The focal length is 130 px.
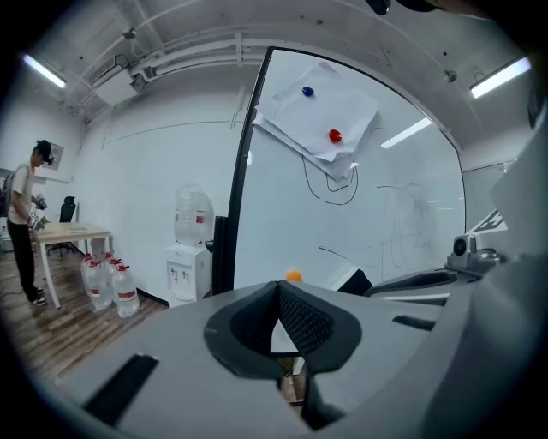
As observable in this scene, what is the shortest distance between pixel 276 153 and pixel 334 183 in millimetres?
126

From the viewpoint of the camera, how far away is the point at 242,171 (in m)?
0.222

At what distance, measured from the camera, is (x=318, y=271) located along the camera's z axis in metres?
0.233

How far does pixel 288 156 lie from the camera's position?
0.229 meters

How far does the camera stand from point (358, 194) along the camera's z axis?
0.787ft

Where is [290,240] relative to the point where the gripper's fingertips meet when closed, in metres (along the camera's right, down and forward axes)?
(0.020, -0.014, 0.120)

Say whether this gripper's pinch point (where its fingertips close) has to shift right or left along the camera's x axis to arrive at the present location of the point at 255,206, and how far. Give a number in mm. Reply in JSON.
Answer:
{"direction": "left", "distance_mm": 42}

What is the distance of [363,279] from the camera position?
0.210 m

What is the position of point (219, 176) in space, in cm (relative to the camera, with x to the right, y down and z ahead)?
(-53.2, -40.9, 115.2)

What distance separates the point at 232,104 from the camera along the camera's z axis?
46.44 inches

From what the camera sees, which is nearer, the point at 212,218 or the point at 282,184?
the point at 282,184

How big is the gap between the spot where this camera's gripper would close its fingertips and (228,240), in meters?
0.143

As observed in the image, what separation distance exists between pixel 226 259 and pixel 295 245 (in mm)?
128

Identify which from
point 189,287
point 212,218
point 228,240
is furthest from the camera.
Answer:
point 212,218

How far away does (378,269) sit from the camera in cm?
24.3

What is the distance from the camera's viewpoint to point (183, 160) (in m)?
1.134

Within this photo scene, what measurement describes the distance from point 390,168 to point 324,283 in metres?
0.319

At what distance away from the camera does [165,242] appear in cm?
109.7

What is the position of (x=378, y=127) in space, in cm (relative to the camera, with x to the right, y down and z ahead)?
(28.0, -24.8, 24.9)

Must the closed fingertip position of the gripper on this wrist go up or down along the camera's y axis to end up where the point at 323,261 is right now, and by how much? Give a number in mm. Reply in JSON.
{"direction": "down", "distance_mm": 28}

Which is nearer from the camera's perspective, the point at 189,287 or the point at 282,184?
the point at 282,184

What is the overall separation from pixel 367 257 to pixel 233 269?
0.279m

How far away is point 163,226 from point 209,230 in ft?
1.884

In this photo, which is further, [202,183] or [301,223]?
[202,183]

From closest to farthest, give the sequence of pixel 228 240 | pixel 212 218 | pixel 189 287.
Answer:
pixel 228 240
pixel 189 287
pixel 212 218

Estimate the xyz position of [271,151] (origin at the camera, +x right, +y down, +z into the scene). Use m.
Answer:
(-0.008, -0.127, 0.227)

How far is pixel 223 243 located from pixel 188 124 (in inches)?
68.32
